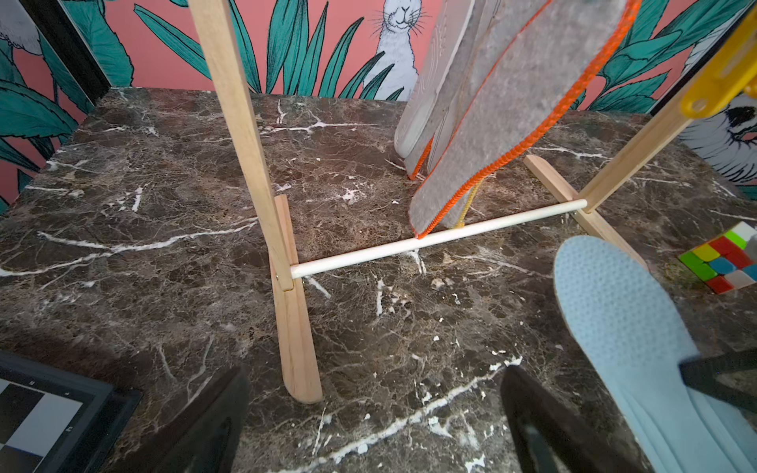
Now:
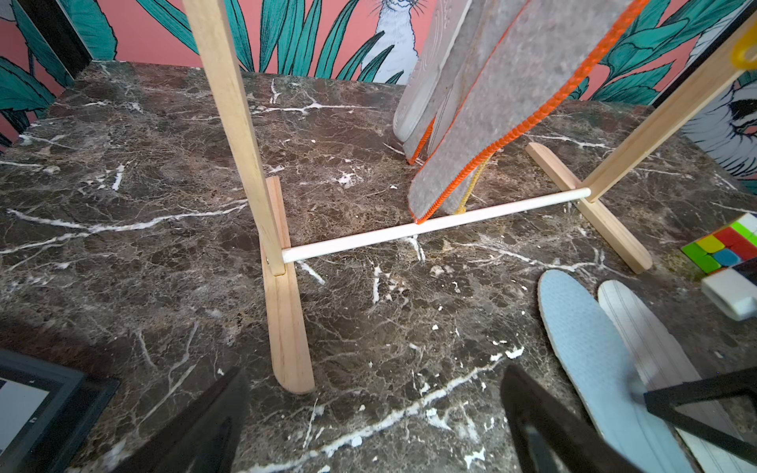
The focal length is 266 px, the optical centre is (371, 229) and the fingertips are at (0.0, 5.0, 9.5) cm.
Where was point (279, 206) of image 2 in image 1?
[287, 224]
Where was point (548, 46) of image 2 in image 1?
[530, 84]
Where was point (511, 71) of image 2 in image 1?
[499, 103]
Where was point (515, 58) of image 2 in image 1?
[503, 91]
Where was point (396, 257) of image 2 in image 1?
[398, 271]
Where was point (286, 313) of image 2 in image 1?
[294, 326]
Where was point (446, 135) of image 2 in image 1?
[443, 156]
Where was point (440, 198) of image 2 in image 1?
[439, 215]
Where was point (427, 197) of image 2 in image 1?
[427, 214]
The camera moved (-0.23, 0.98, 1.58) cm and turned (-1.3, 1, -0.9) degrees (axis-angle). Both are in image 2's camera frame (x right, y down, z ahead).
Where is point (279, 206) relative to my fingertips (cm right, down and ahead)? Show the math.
Same point in image 1: (287, 224)
Lens distortion: small, but non-square pixels can throw off triangulation
Depth by eye ≈ 30.1 cm
Right of the camera ≈ -10.4 cm
Down from the camera ≈ -2.4 cm
From the fingertips = (right, down, depth) − fingertips = (-10.4, -2.4, 30.1) − (0.0, 5.0, 9.5) = (-10.4, -7.4, 20.6) cm
Would the fingertips close on that exact spot? no
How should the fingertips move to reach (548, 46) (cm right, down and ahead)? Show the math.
Same point in image 1: (530, 84)
Lens distortion: small
Without the rotation = (530, 84) rotated by (1.3, -1, 0.9) degrees = (528, 80)
Shift in y = 80 − 46 = 34 px
Pixels from centre = 80 − 229 = -149 px
Depth = (focal length × move down − pixels from centre × move ahead) / shift = (266 × 0.98 − (-149) × 1.58) / 34 = (260.68 − (-235.42)) / 34 = 496.1 / 34 = 14.6 cm
Right of the camera ≈ 9.7 cm
Down from the camera ≈ -9.4 cm
From the fingertips = (right, down, depth) − fingertips = (9.7, -9.4, 14.6) − (0.0, 5.0, 9.5) = (9.7, -14.4, 5.1) cm
Would the fingertips close on that exact spot? no
